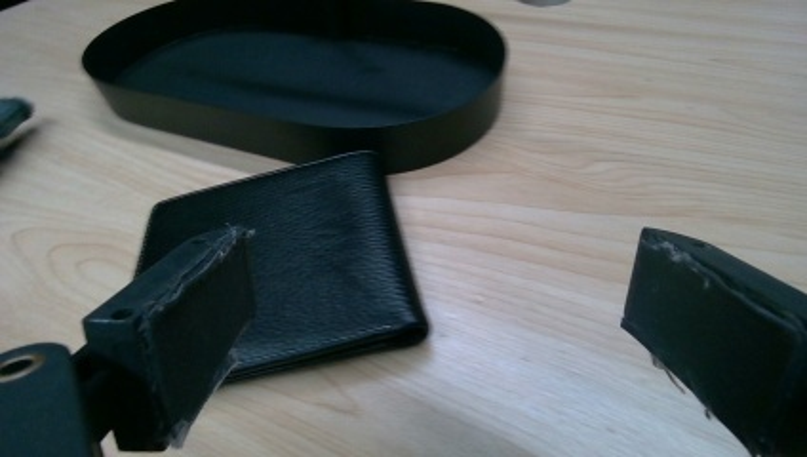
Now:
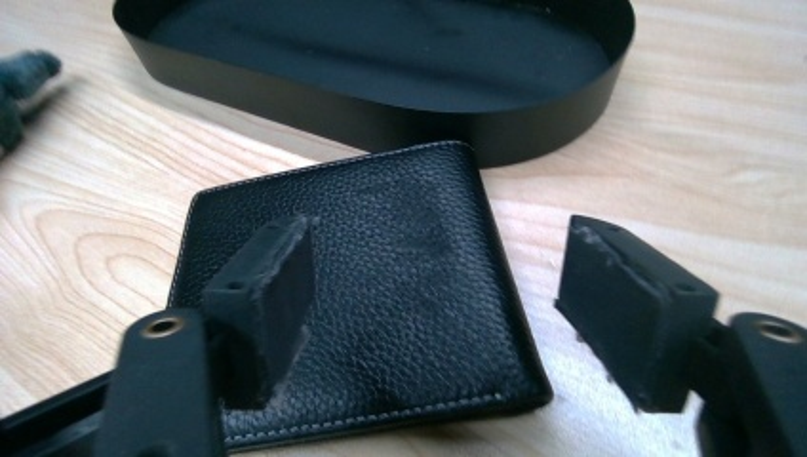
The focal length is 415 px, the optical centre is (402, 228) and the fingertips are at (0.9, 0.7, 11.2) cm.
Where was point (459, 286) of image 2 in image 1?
[362, 254]
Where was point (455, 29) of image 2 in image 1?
[378, 67]
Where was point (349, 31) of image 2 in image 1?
[290, 72]
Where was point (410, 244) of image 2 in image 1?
[326, 228]
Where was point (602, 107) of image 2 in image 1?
[491, 121]
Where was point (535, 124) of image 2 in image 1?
[432, 134]
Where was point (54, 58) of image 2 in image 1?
[27, 102]
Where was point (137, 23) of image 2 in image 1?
[105, 71]
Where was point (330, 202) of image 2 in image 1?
[265, 202]
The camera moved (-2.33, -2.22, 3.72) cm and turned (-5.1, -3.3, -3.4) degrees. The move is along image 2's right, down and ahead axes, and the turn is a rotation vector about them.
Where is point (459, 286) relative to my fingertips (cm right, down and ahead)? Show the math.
Same point in image 1: (362, 254)
Lens distortion: small
Without the rotation = (362, 254) rotated by (5.1, 3.3, 3.4) degrees = (386, 215)
Shift in x = 386 - 459 = -73 px
Pixels from centre = 386 - 402 = -16 px
Depth = (focal length × move right - pixels from centre × move ahead) / shift = (415 × (-2.33) - (-16) × 3.72) / (-73) = (-966.95 - (-59.52)) / (-73) = -907.43 / (-73) = 12.4 cm
Right of the camera = (x - centre x) × depth / focal length = (459 - 402) × 12.4 / 415 = 1.7 cm
Down from the camera = (y - centre y) × depth / focal length = (286 - 228) × 12.4 / 415 = 1.7 cm
From the fingertips = (right, down, depth) - fingertips = (1.7, 1.7, 12.4) - (0.9, 0.7, 11.2) = (0.8, 1.0, 1.2) cm
If I closed now, would that point be between the fingertips? maybe
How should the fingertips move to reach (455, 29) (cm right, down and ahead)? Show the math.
Same point in image 1: (378, 67)
Lens distortion: small
Without the rotation = (378, 67) rotated by (5.1, 3.3, 3.4) degrees = (413, 23)
Shift in x = 413 - 455 = -42 px
Pixels from centre = 413 - 402 = 11 px
Depth = (focal length × move right - pixels from centre × move ahead) / shift = (415 × (-2.33) - 11 × 3.72) / (-42) = (-966.95 - 40.92) / (-42) = -1007.87 / (-42) = 24.0 cm
Right of the camera = (x - centre x) × depth / focal length = (455 - 402) × 24.0 / 415 = 3.1 cm
Down from the camera = (y - centre y) × depth / focal length = (29 - 228) × 24.0 / 415 = -11.5 cm
From the fingertips = (right, down, depth) - fingertips = (3.1, -11.5, 24.0) - (0.9, 0.7, 11.2) = (2.2, -12.2, 12.8) cm
If I closed now, would that point be between the fingertips? no
